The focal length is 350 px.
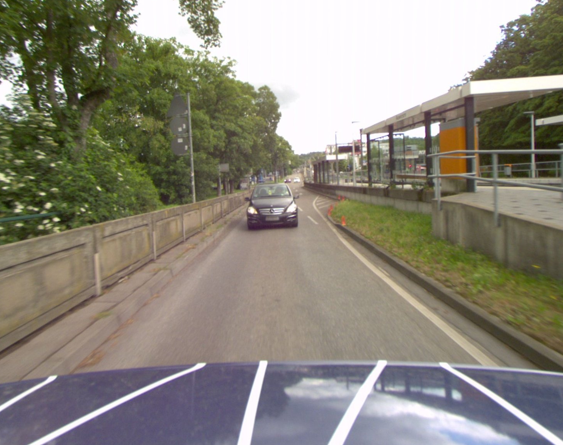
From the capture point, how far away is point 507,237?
16.8 ft

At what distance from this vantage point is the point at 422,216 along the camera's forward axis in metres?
11.9

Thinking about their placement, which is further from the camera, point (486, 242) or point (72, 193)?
point (72, 193)

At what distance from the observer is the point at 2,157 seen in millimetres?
7095

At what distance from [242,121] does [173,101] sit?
22.2 metres

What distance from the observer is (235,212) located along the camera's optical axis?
18.8 m

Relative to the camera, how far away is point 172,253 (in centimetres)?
785

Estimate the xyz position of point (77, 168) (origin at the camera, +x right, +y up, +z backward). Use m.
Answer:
(-5.41, 1.41, -8.91)

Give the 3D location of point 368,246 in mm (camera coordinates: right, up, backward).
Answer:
(2013, -531, -8495)

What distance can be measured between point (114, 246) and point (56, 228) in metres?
3.67

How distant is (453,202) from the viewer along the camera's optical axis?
960 centimetres

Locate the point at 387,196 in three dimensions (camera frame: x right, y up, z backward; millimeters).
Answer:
(4448, 1126, -15045)

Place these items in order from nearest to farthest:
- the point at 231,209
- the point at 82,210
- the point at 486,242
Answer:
the point at 486,242
the point at 82,210
the point at 231,209

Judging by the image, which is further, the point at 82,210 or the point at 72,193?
the point at 82,210

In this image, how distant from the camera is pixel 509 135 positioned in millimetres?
35914

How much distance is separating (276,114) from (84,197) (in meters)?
34.9

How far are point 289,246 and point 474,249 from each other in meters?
4.75

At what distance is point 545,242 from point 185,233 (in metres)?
7.22

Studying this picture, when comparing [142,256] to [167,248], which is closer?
[142,256]

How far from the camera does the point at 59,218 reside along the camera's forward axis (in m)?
7.72

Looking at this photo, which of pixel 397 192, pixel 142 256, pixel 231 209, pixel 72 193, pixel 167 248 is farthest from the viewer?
pixel 231 209

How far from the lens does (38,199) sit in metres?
7.69

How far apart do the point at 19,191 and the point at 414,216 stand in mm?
11571
